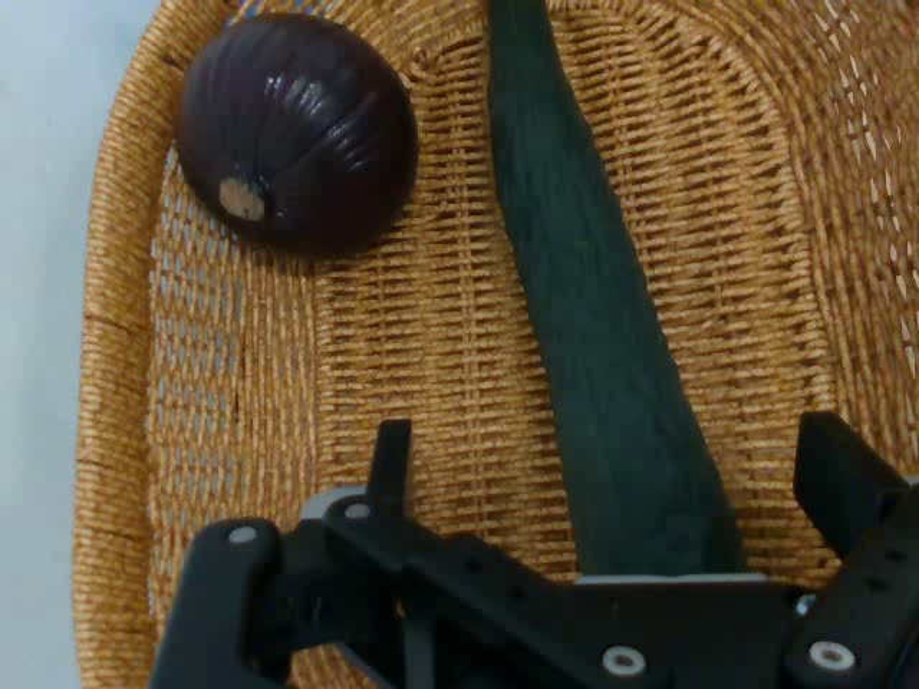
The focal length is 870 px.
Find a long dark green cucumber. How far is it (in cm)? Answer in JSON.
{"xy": [649, 505], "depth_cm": 21.4}
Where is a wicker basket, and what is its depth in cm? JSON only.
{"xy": [754, 122], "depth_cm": 28.4}
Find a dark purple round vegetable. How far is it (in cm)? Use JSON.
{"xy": [297, 137], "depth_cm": 27.1}
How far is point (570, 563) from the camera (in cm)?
27.2
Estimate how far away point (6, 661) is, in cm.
36.8
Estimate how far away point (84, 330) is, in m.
0.276
